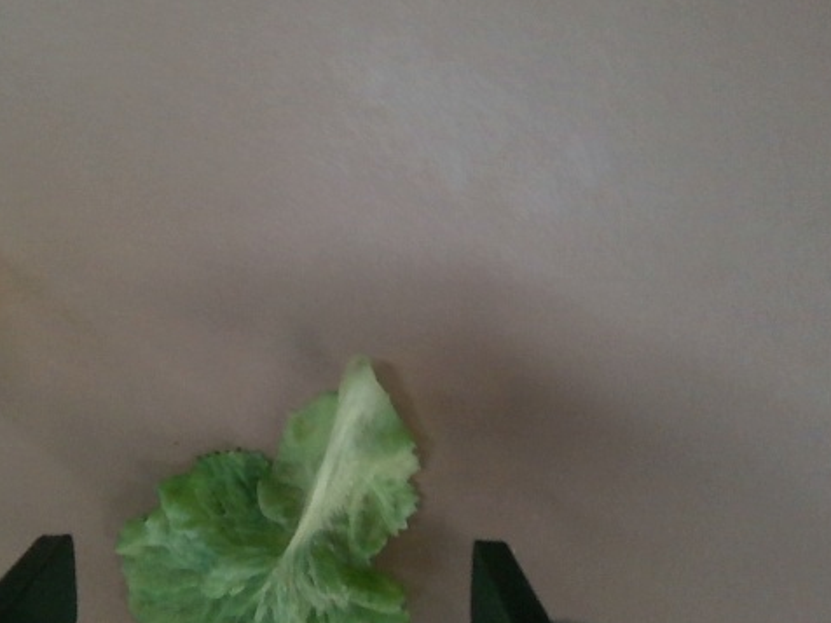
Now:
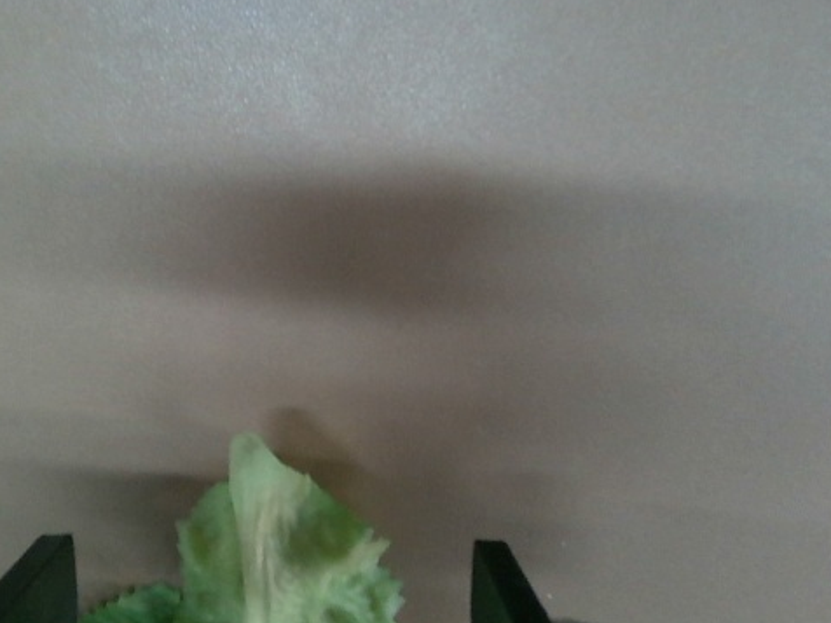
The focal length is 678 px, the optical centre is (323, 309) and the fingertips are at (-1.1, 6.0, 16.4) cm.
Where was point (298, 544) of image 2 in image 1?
[367, 436]
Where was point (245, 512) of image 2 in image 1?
[342, 405]
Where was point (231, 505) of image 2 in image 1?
[334, 402]
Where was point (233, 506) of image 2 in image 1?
[335, 402]
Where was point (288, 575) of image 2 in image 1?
[354, 454]
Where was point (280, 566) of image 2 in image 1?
[351, 446]
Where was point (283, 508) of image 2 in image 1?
[367, 409]
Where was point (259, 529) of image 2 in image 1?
[347, 418]
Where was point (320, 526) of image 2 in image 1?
[384, 431]
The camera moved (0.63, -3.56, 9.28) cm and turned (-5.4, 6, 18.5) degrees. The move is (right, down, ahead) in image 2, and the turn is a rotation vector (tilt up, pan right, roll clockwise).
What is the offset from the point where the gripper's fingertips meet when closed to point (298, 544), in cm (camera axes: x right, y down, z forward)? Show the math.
Match in image 1: (367, 436)
Lens distortion: small
Corrected for the turn = (367, 436) rotated by (5.4, -6, -18.5) degrees = (324, 363)
Disparity in y = 363 - 544 = -181 px
Pixels from centre = 363 - 309 = 54 px
Depth = (focal length * move down - pixels from centre * move ahead) / disparity = (678 * (-3.56) - 54 * 9.28) / (-181) = (-2413.68 - 501.12) / (-181) = -2914.8 / (-181) = 16.1 cm
Right of the camera = (x - centre x) * depth / focal length = (298 - 323) * 16.1 / 678 = -0.6 cm
Down from the camera = (y - centre y) * depth / focal length = (544 - 309) * 16.1 / 678 = 5.6 cm
Offset = (right, down, depth) - fingertips = (-0.6, 5.6, 16.1) - (-1.1, 6.0, 16.4) = (0.5, -0.4, -0.3) cm
Between the fingers? yes
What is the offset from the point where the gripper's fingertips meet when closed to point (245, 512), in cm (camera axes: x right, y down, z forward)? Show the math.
Match in image 1: (342, 405)
Lens distortion: small
Corrected for the turn = (342, 405) rotated by (5.4, -6, -18.5) degrees = (291, 342)
Disparity in y = 342 - 512 = -170 px
Pixels from centre = 342 - 309 = 33 px
Depth = (focal length * move down - pixels from centre * move ahead) / disparity = (678 * (-3.56) - 33 * 9.28) / (-170) = (-2413.68 - 306.24) / (-170) = -2719.92 / (-170) = 16.0 cm
Right of the camera = (x - centre x) * depth / focal length = (245 - 323) * 16.0 / 678 = -1.8 cm
Down from the camera = (y - centre y) * depth / focal length = (512 - 309) * 16.0 / 678 = 4.8 cm
Offset = (right, down, depth) - fingertips = (-1.8, 4.8, 16.0) - (-1.1, 6.0, 16.4) = (-0.7, -1.2, -0.4) cm
Between the fingers? maybe
